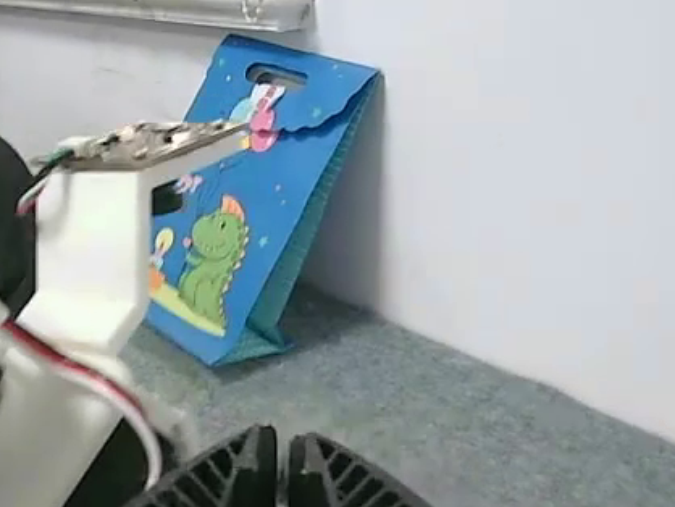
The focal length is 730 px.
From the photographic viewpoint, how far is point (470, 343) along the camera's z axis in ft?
1.99

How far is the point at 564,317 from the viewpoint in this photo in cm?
53.7

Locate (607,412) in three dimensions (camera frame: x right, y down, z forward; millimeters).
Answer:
(198, 116, 527)

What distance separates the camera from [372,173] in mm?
632

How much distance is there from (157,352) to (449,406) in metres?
0.24

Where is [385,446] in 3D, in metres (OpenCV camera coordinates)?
(0.031, 0.127, 0.471)

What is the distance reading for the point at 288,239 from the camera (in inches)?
22.50

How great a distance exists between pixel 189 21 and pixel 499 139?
14.23 inches

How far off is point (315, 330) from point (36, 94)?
26.26 inches

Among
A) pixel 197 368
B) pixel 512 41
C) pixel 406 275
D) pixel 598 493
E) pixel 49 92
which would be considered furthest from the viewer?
pixel 49 92

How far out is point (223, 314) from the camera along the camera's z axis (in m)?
0.59

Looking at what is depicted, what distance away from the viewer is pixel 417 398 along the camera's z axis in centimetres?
51.7

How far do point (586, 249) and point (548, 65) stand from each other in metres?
0.13

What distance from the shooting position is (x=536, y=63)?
0.49 metres

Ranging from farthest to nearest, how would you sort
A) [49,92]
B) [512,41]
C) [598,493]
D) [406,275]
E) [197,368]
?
[49,92] → [406,275] → [197,368] → [512,41] → [598,493]

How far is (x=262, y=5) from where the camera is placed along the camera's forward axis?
2.036 feet

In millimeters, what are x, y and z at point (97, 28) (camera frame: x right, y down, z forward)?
(-280, -262, 876)

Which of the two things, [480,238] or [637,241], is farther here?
[480,238]

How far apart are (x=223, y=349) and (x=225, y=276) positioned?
0.06 meters

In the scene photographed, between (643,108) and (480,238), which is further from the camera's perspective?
(480,238)

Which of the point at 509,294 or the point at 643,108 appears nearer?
the point at 643,108

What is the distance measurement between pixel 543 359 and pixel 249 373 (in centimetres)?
22.7

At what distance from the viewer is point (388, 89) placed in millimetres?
588
